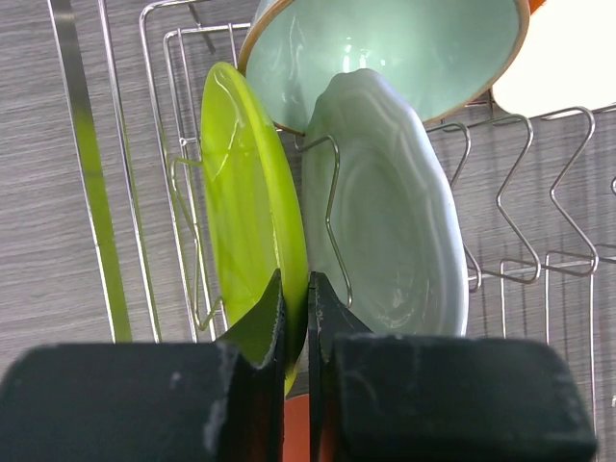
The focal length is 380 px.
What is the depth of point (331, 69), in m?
0.185
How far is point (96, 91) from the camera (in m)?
0.247
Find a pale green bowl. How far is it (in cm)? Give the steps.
Location: (441, 52)
Edge pixels: (239, 66), (507, 66)
Size in the image = 507 - 239 = 268 px
Real size ≈ 11.8 cm
Depth = focal length × real size / size in the image = 380 × 11.8 / 268 = 16.7 cm
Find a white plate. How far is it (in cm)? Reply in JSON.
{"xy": [395, 218], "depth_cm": 14.3}
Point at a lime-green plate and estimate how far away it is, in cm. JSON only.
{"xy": [251, 196], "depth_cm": 18.9}
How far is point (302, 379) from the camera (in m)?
0.276
